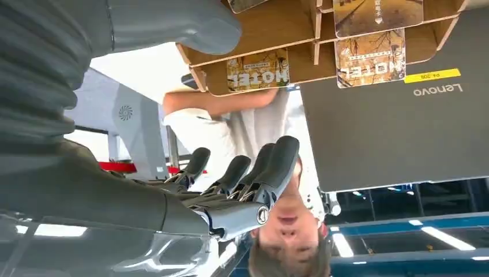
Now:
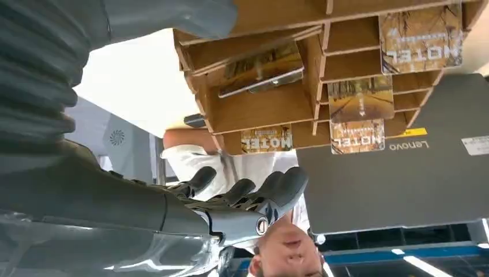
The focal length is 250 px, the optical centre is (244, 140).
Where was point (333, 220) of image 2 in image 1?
[344, 177]
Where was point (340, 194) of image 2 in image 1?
[352, 147]
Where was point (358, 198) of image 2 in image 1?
[373, 152]
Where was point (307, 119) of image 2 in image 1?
[306, 39]
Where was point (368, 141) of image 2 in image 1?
[385, 69]
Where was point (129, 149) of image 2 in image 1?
[138, 124]
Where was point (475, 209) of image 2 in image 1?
out of view
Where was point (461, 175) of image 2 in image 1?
out of view
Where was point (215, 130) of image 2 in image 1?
[193, 61]
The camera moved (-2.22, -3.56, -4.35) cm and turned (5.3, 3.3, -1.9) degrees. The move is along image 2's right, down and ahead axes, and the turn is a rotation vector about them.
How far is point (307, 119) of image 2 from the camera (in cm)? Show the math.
Same point in image 1: (306, 39)
Lens distortion: small
With the camera's turn undone = (306, 39) rotated by (-5.3, -3.3, 1.9) degrees = (292, 68)
Parallax in y = 68 - 119 = -51 px
Pixels from centre = 68 - 140 = -72 px
Depth = (focal length * move down - pixels from centre * move ahead) / parallax = (250 * (-3.56) - (-72) * (-4.35)) / (-51) = (-890 - 313.2) / (-51) = -1203.2 / (-51) = 23.6 cm
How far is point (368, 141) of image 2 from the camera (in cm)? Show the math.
Same point in image 1: (385, 69)
Lens distortion: small
With the camera's turn undone = (385, 69) rotated by (-5.3, -3.3, 1.9) degrees = (366, 99)
Parallax in y = 99 - 141 = -42 px
Pixels from centre = 99 - 140 = -41 px
Depth = (focal length * move down - pixels from centre * move ahead) / parallax = (250 * (-3.56) - (-41) * (-4.35)) / (-42) = (-890 - 178.35) / (-42) = -1068.35 / (-42) = 25.4 cm
